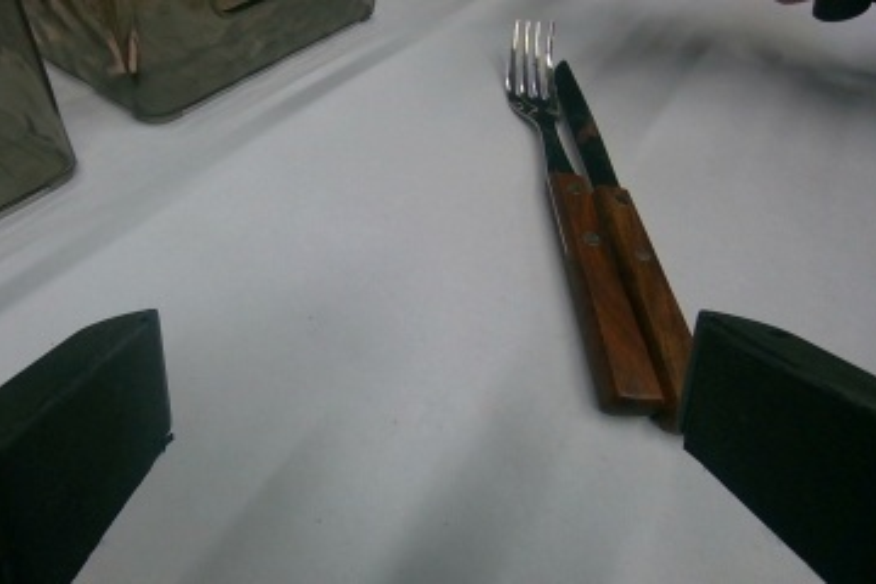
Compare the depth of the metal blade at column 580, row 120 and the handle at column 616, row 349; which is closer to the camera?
the handle
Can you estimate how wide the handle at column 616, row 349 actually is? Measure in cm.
1.5 centimetres
